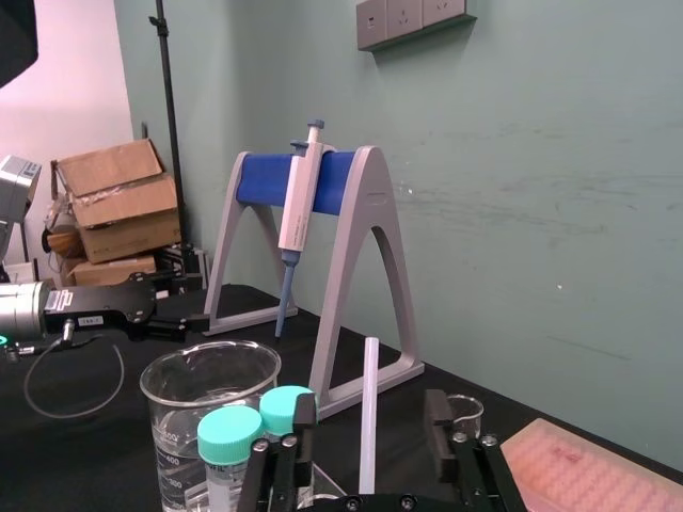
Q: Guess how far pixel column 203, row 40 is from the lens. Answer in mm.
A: 1467 millimetres.
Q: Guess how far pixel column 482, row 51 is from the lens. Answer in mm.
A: 690 millimetres.
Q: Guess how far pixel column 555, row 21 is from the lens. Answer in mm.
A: 600 millimetres.
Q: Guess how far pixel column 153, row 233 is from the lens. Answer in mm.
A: 1769 millimetres.
